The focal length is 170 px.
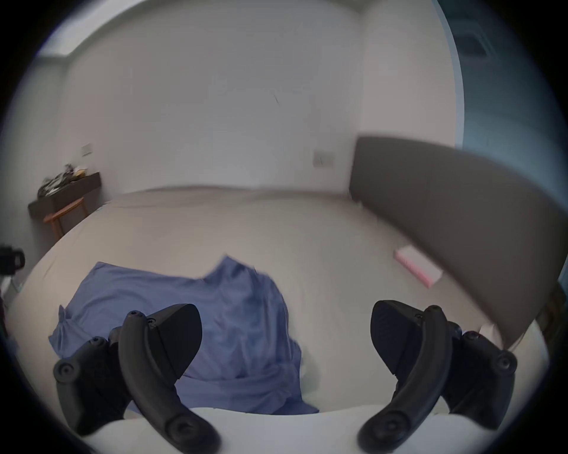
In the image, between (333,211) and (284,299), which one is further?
(333,211)

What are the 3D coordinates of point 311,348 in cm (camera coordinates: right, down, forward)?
(5.6, 23.9, 27.6)

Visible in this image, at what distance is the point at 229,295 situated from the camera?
349 millimetres

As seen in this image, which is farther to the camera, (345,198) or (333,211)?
(345,198)

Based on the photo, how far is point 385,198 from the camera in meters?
0.896

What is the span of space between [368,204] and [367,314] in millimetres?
896

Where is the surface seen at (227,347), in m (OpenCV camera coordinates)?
(-0.105, 0.224, 0.251)

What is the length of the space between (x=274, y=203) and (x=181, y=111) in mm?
955

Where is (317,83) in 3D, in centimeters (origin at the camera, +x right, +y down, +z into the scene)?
(24.3, -103.8, 91.1)

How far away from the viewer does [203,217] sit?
711 millimetres

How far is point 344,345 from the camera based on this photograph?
27.9 centimetres

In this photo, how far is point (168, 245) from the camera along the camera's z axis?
0.509 metres

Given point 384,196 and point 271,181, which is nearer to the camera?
point 384,196

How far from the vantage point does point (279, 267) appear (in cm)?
48.6

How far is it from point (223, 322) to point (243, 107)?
1.208m

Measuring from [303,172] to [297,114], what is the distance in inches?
17.18

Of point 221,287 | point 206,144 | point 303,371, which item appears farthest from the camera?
point 206,144

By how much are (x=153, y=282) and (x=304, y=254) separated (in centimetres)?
46.8

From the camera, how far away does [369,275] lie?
47.2cm

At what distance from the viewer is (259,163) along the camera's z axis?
1157 mm

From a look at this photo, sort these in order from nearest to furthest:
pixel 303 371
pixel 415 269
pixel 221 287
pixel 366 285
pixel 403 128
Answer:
pixel 303 371 → pixel 221 287 → pixel 366 285 → pixel 415 269 → pixel 403 128

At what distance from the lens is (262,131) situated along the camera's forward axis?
3.439 ft

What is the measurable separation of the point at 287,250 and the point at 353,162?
3.506 ft
